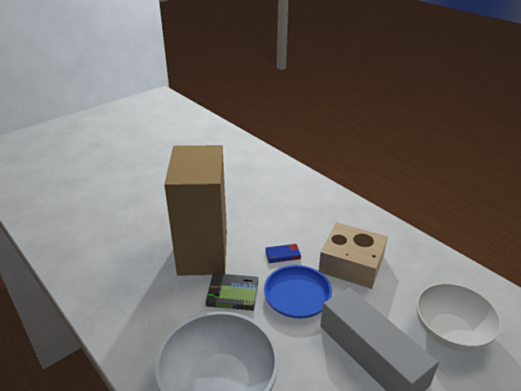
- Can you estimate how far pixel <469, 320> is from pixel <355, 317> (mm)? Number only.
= 178
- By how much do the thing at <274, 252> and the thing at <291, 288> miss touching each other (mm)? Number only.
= 25
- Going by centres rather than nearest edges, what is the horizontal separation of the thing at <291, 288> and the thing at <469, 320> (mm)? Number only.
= 217
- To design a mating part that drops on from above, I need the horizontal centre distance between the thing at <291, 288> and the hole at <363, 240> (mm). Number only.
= 131
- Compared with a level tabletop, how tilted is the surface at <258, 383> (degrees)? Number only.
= 33
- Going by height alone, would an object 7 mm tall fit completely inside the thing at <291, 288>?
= Yes
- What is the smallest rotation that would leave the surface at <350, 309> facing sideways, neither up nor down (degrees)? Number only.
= 90
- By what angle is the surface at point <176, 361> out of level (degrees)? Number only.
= 41
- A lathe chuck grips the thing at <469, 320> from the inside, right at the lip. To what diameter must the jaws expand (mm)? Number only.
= 103
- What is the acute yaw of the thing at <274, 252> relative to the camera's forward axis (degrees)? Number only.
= 79
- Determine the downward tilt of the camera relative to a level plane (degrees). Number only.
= 36
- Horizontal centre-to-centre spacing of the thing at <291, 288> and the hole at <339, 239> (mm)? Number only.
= 104
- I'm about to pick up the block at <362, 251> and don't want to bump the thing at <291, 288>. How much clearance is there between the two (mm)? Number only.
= 12
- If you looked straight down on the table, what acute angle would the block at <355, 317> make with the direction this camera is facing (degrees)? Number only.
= 36
